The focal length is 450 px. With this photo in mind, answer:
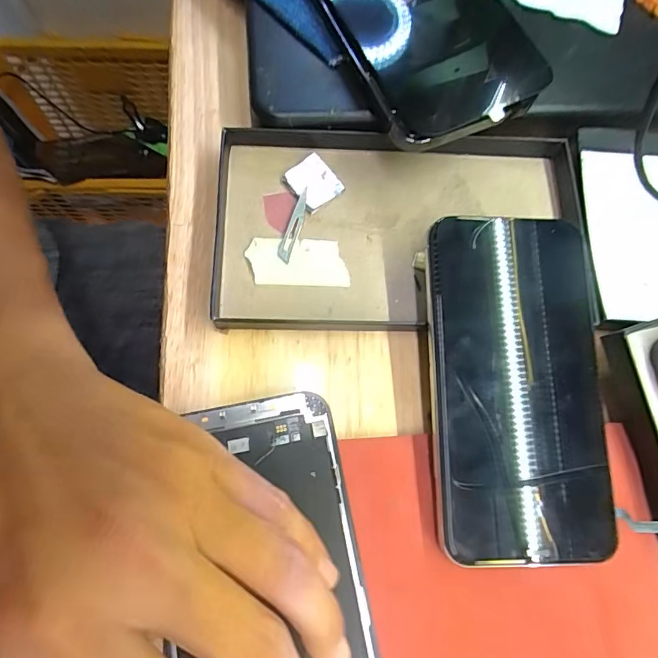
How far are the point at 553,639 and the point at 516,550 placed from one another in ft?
0.127

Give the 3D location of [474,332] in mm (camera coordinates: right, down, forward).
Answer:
(59, 1, 183)

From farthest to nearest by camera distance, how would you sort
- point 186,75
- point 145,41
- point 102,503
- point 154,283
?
point 145,41, point 154,283, point 186,75, point 102,503

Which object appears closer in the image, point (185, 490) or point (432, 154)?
point (185, 490)

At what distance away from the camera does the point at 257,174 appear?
0.227 m

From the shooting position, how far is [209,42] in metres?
0.246

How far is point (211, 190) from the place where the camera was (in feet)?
0.738

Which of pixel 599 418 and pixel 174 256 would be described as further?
pixel 174 256

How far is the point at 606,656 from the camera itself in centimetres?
17.0

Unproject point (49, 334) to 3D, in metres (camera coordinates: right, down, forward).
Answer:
(-0.098, 0.002, 0.159)

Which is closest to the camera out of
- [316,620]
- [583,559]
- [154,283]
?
[316,620]

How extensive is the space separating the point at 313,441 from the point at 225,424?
0.119 feet

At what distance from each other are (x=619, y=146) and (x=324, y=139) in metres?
0.149

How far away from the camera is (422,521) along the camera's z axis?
0.179m

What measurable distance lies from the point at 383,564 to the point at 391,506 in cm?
2.1

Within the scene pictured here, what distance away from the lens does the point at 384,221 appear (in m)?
0.221

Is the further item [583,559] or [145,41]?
[145,41]

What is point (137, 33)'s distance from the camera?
2.052 ft

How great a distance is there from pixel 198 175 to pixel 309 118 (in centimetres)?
6.1

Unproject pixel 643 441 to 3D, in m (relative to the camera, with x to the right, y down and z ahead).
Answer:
(0.137, 0.049, 0.197)

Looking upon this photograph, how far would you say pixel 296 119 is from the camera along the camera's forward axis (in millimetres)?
214

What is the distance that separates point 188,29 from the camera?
245 mm

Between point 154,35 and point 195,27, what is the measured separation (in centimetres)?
46.6
